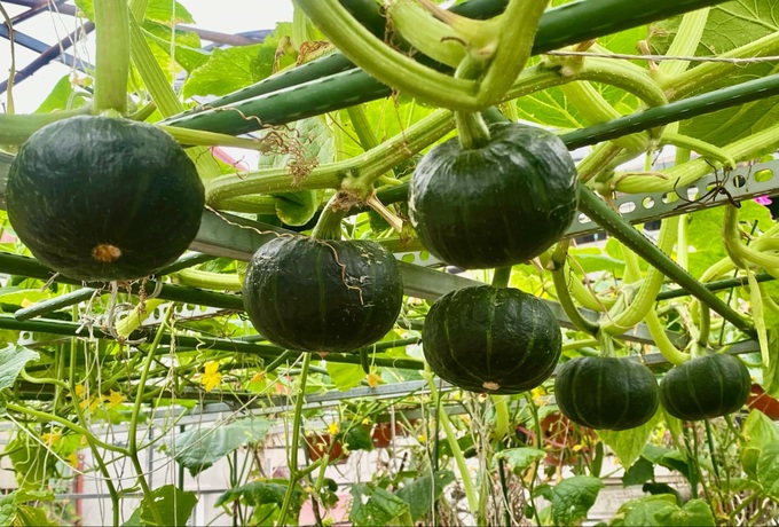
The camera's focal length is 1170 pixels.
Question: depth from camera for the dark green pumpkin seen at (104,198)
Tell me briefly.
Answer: The distance from the camera to the dark green pumpkin seen at (104,198) is 974 mm.

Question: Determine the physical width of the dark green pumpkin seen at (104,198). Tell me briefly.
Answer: The dark green pumpkin seen at (104,198) has a width of 165 mm.

